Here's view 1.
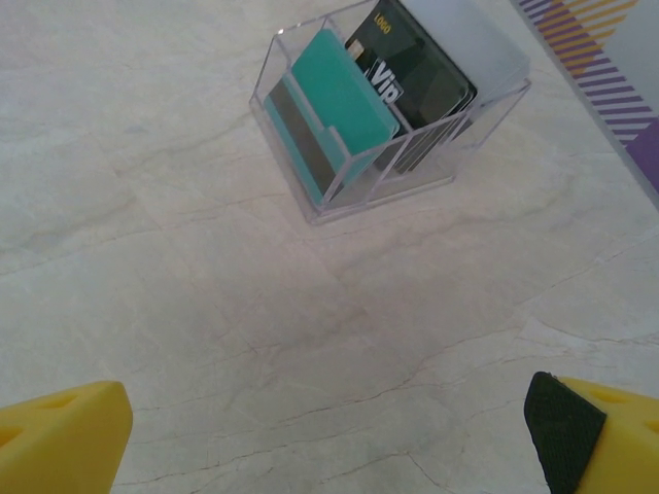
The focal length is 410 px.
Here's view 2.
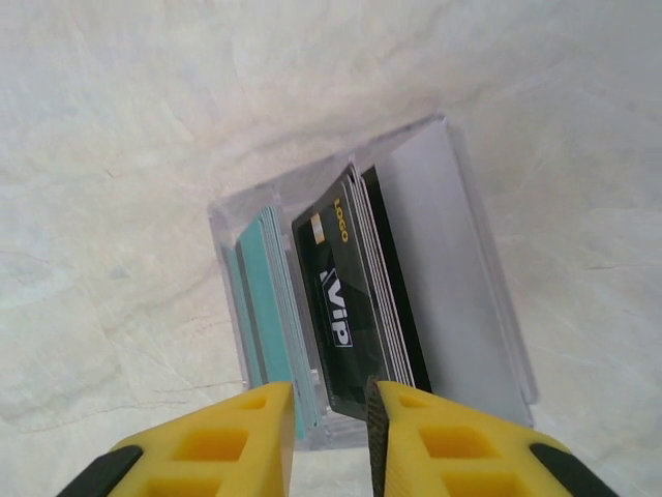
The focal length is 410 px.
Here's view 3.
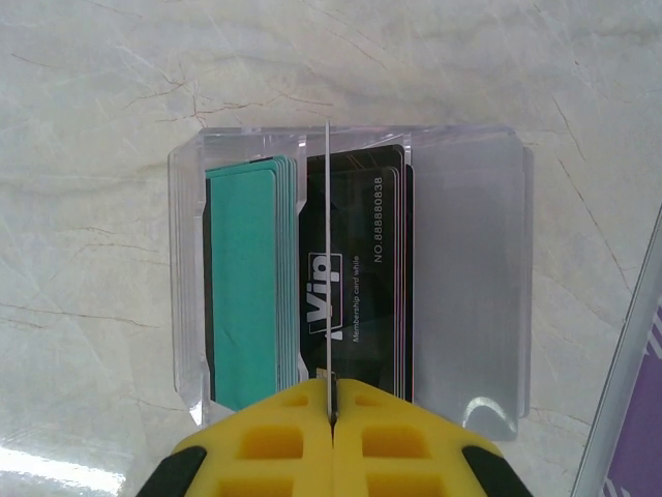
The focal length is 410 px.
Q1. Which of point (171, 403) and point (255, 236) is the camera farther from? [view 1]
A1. Point (255, 236)

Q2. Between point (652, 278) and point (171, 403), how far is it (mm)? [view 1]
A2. 258 mm

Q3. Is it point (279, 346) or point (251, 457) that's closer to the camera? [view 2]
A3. Point (251, 457)

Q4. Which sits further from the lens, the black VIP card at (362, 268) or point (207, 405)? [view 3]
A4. Point (207, 405)

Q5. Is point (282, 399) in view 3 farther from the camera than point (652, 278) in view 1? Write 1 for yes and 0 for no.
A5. 0

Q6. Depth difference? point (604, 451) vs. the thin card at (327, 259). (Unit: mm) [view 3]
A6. 89 mm

